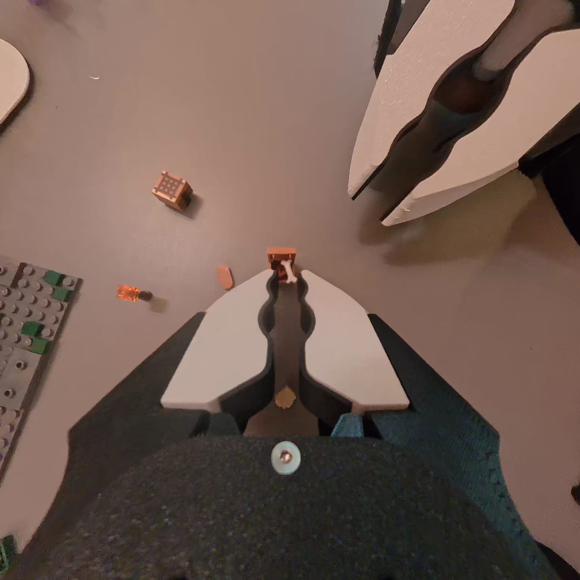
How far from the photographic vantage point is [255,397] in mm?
70

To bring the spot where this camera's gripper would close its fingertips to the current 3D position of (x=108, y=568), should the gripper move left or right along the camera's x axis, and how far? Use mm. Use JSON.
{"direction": "left", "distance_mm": 26}

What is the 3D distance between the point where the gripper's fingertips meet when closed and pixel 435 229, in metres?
0.114

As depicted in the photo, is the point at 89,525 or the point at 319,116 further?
the point at 319,116

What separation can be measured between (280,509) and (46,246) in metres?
0.203

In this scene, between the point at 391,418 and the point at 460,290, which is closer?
the point at 391,418

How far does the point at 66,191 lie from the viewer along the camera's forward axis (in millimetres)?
160

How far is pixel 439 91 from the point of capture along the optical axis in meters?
0.142

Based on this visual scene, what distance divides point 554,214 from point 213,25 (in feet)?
0.941

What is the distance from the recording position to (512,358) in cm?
16.5

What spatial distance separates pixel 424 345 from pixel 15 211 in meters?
0.281

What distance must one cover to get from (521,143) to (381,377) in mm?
110

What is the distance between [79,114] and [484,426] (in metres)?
0.328

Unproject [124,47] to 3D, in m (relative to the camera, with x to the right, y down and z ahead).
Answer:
(-0.118, -0.173, 0.174)

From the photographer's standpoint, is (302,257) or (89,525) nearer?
(89,525)

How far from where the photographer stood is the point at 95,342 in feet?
0.497

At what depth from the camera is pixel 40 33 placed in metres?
0.171

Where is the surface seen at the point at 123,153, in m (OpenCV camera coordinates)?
(-0.114, -0.093, 0.166)

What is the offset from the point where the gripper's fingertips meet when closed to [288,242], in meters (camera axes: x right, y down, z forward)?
(0.000, -0.023, 0.022)

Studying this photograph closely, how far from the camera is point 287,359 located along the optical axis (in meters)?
0.157

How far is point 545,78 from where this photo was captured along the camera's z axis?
0.089 metres

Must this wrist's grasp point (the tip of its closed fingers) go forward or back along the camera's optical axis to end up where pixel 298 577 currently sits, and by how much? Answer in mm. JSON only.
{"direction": "back", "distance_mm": 108}

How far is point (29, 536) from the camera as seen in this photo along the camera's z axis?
5.41 inches

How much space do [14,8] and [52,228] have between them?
0.164 metres

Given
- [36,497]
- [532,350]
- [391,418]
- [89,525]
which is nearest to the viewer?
[89,525]

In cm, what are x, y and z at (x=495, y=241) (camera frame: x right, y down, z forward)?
(14.7, -3.5, 17.4)

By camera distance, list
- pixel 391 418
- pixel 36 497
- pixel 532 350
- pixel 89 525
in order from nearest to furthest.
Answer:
1. pixel 89 525
2. pixel 391 418
3. pixel 36 497
4. pixel 532 350
